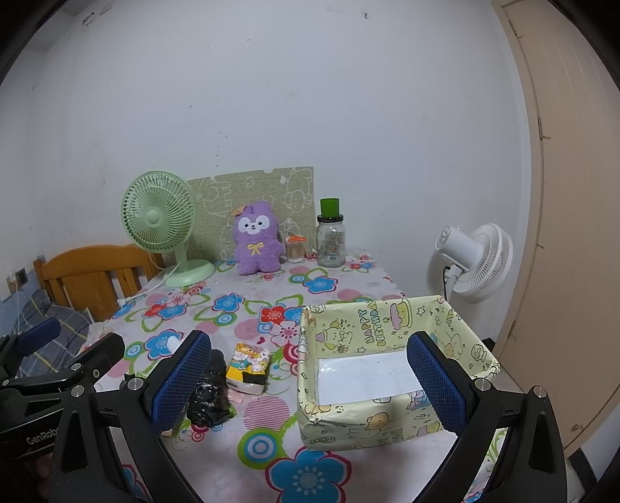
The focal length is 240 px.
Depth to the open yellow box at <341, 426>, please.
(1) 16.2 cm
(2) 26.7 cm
1
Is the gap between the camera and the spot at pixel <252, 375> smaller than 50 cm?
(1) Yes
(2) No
1
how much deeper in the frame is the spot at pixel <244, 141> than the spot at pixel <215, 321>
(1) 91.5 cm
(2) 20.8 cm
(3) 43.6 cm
2
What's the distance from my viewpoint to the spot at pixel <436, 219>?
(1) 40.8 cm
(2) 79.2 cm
2
